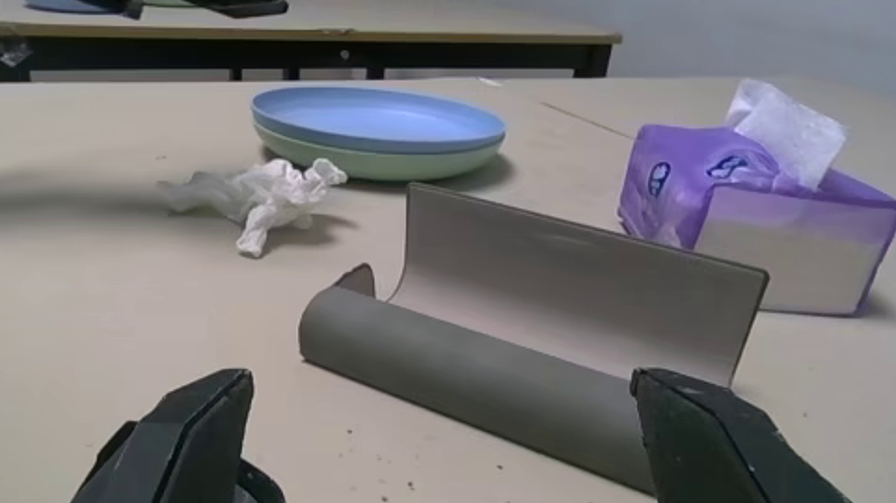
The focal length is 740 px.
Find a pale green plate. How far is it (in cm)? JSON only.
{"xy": [405, 166], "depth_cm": 47.5}
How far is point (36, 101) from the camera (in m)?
0.61
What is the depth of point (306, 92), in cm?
60.2
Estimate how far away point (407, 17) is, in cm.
145.1
